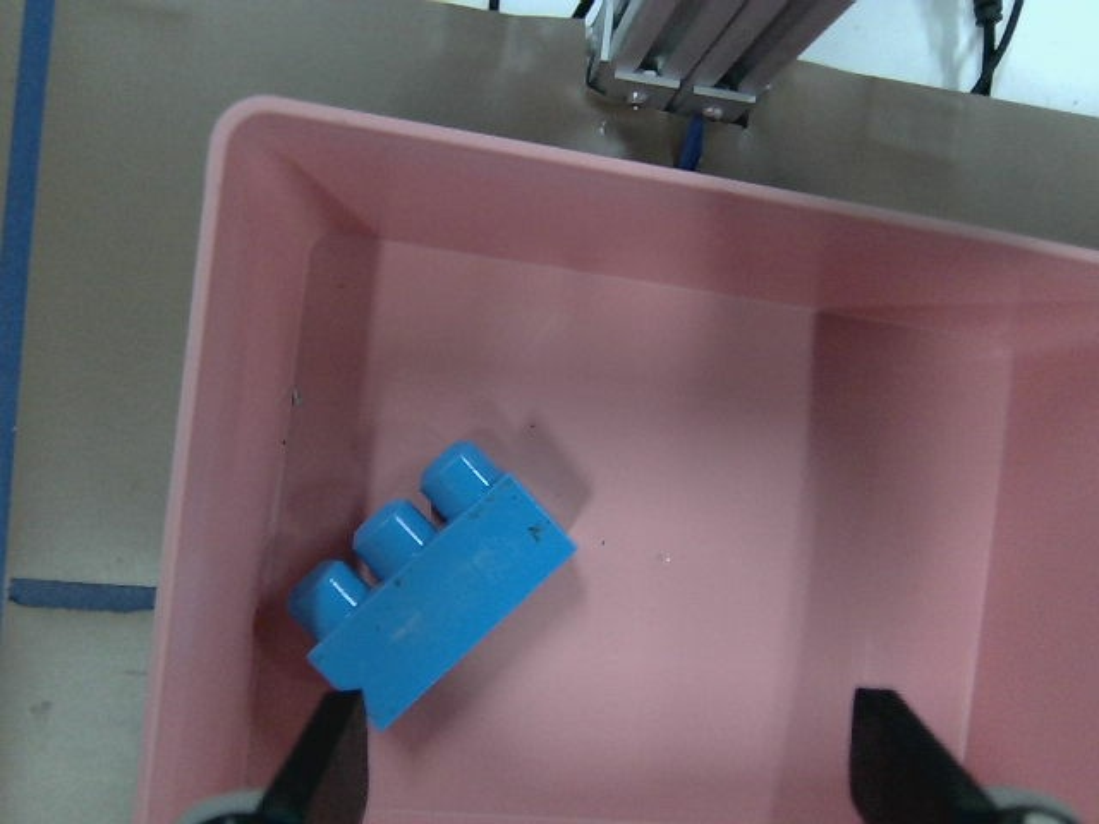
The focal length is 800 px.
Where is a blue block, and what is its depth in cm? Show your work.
Location: (390, 636)
Opposite edges: (323, 674), (523, 487)
Apparent size = sqrt((523 - 323)**2 + (674 - 487)**2) = 274 px
True size ~ 9.6 cm
Depth = focal length * true size / apparent size = 800 * 9.6 / 274 = 28.0 cm
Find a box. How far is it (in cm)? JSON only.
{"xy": [802, 419], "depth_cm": 36.7}
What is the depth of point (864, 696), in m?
0.14
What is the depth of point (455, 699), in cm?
34.3
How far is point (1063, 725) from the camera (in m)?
0.34
